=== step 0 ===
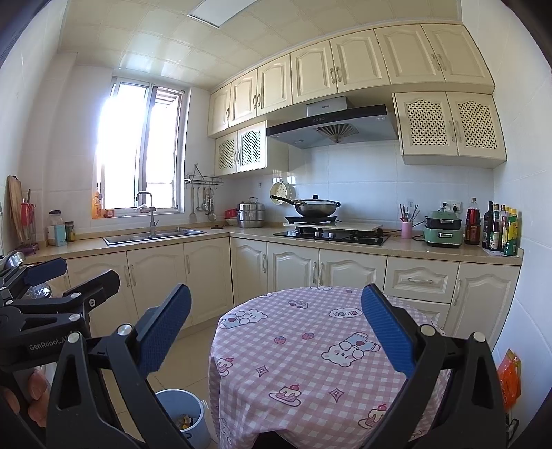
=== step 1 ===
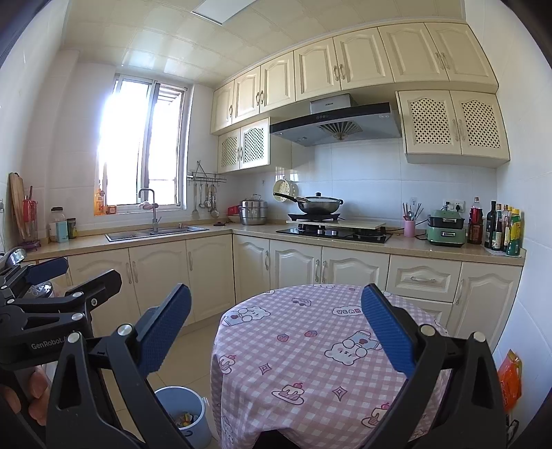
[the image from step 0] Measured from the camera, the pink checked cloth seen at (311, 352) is 0.38 m away.
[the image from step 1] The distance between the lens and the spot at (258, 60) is 1.58 m.
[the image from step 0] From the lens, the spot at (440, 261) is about 0.80 m away.
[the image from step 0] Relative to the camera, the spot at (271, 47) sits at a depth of 1.35 m.
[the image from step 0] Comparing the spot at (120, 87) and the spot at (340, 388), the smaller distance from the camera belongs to the spot at (340, 388).
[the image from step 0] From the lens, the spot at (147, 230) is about 1.65 m away.
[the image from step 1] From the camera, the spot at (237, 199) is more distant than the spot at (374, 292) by 2.34 m.
